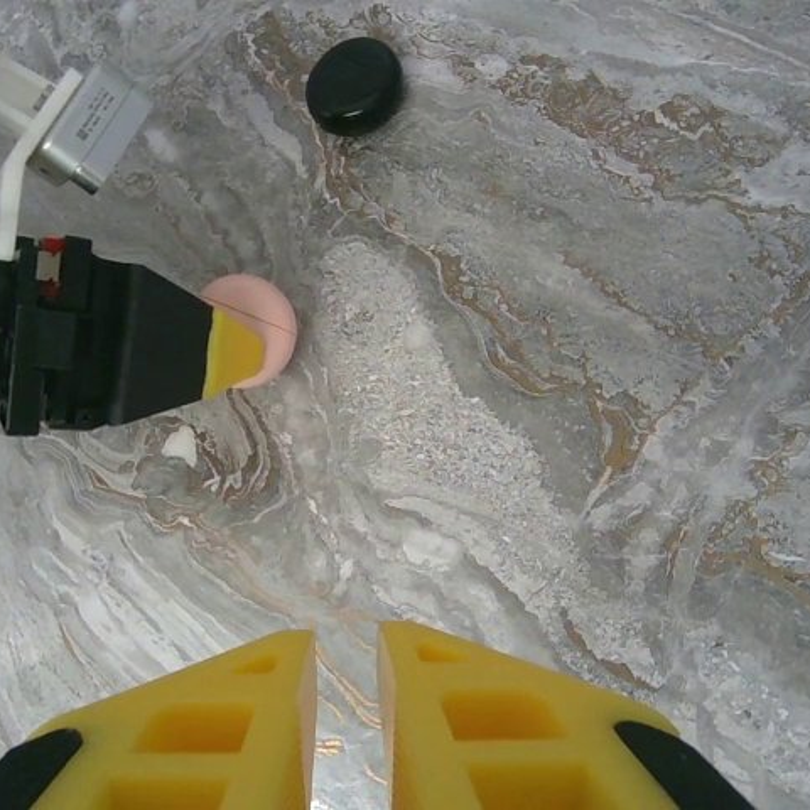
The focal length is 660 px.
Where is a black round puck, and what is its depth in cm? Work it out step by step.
Pixel: (356, 83)
Endpoints: (318, 124), (392, 50)
Span in pixels = √((392 - 318)² + (124 - 50)²) = 105 px
Real span ≈ 4.8 cm
Distance from the camera = focal length · real span / span in pixels = 660 · 4.8 / 105 = 30.2 cm
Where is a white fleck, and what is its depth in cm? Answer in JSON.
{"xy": [179, 446], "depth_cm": 32.5}
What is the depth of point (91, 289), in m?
0.21
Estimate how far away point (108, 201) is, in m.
0.38
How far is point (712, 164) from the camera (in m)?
0.26
